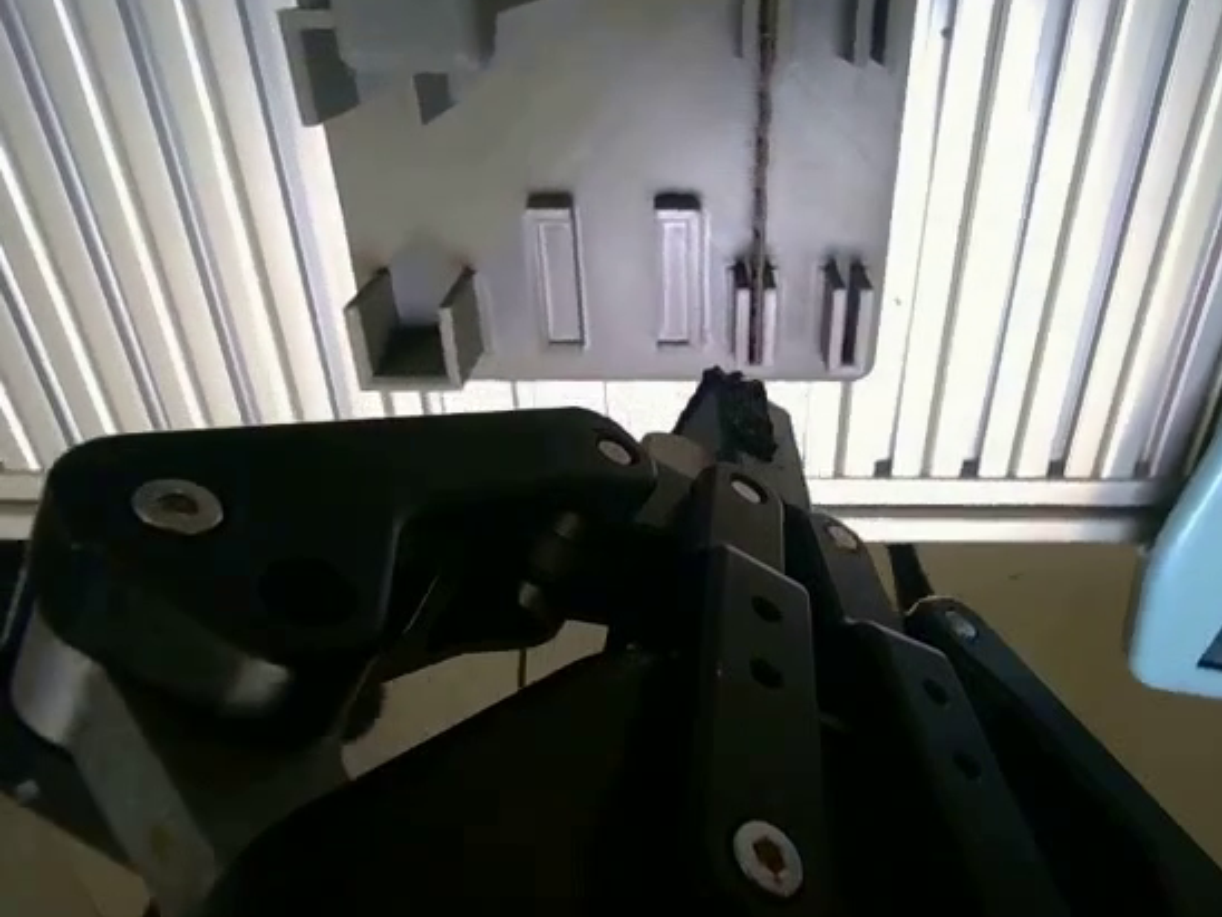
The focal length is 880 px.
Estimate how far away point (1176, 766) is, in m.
1.563
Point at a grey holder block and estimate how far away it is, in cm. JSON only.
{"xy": [413, 322], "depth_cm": 35.0}
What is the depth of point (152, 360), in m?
0.364
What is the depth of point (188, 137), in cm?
31.7
